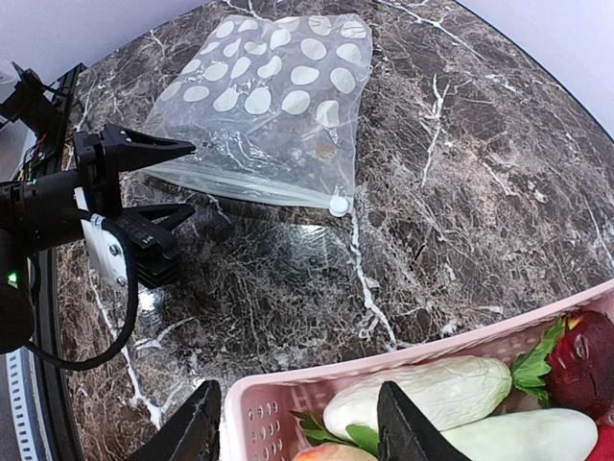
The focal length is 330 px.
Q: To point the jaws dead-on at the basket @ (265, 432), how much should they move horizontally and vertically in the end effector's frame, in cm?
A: left 2.1 and down 10.5
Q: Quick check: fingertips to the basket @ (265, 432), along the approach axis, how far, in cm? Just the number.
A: 4.6
